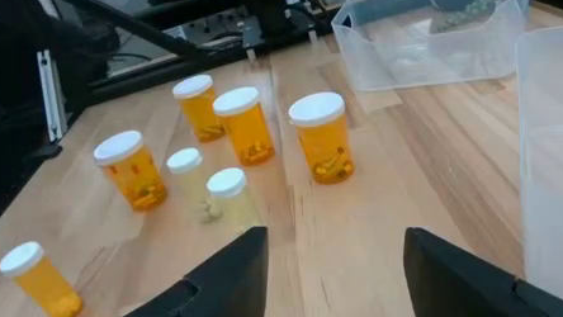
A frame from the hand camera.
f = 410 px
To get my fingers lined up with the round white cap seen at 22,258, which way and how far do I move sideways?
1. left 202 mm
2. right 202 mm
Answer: 1.
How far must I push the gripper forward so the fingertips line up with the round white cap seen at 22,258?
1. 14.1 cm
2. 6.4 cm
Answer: 1.
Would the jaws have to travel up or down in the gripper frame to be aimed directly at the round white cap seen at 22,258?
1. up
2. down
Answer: 2.
